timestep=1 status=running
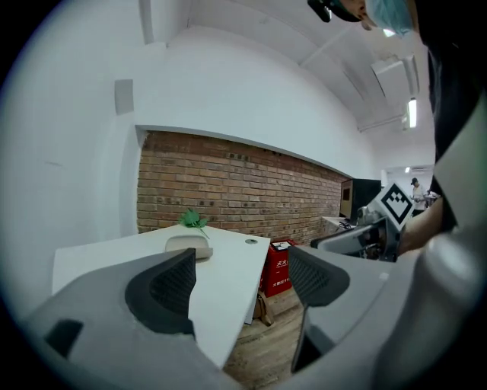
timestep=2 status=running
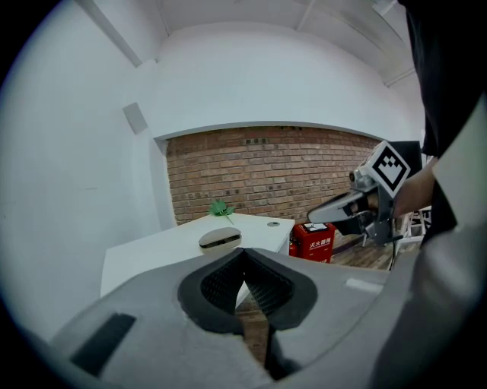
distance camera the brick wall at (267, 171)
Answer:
95.9 centimeters.
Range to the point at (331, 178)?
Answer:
100.8 centimeters.
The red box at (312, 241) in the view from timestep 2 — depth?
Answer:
83.7 centimeters.
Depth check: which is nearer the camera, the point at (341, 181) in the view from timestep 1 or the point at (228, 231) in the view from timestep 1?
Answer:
The point at (228, 231) in the view from timestep 1.
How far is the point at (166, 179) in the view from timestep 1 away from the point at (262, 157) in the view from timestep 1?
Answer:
84.4 centimeters.
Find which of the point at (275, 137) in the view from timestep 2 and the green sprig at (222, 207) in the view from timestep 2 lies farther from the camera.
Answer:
The point at (275, 137) in the view from timestep 2.
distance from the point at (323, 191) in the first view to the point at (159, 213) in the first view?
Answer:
190.7 centimeters.
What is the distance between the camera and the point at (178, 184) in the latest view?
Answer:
92.1 centimeters.
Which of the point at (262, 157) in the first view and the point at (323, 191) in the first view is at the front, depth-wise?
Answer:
The point at (262, 157) in the first view.
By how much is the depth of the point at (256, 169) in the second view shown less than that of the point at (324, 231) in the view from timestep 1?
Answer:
49.6 centimeters.
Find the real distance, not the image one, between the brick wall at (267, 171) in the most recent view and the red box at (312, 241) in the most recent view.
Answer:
71.1 centimeters.
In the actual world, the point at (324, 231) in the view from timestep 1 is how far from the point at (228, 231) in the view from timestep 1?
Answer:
151.7 centimeters.
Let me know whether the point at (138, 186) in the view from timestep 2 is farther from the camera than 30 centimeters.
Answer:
Yes.
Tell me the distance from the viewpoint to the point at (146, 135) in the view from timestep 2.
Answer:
66.8 centimeters.
